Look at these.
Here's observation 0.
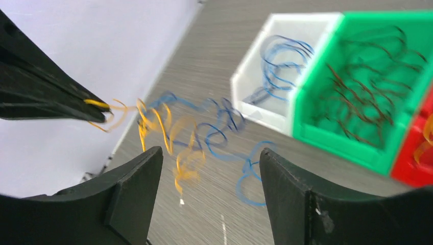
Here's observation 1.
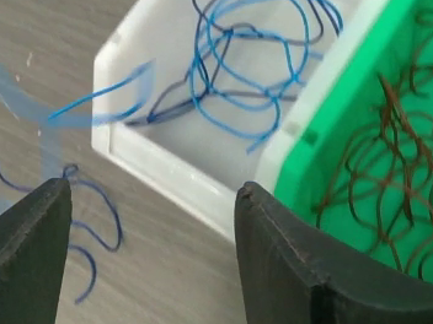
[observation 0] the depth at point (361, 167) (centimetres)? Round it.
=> 28
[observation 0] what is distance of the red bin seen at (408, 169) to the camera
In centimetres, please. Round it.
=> 22
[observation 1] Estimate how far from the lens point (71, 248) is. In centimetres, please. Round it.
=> 34
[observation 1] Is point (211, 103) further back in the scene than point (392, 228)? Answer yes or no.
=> yes
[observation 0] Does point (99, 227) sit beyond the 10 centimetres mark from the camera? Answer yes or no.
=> no
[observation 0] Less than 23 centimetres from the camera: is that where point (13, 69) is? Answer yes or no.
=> yes
